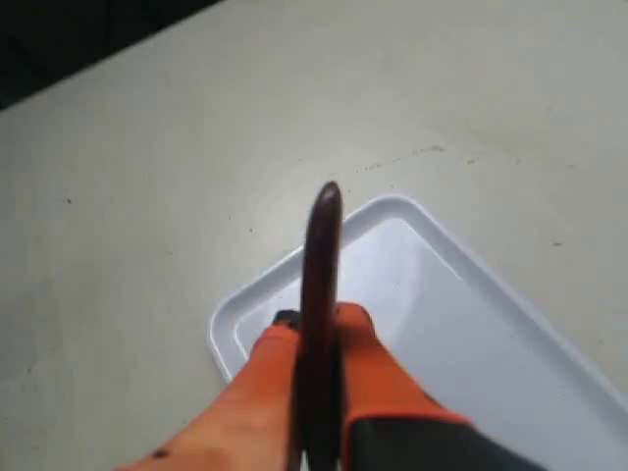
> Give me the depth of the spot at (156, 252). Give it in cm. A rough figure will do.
42 cm.
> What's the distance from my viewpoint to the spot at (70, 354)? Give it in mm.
384 mm.
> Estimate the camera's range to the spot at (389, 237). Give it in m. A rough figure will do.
0.37 m.
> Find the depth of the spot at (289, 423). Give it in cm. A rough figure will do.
7 cm.
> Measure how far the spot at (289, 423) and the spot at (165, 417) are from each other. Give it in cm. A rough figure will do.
30 cm.
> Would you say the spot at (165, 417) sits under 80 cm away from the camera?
Yes.
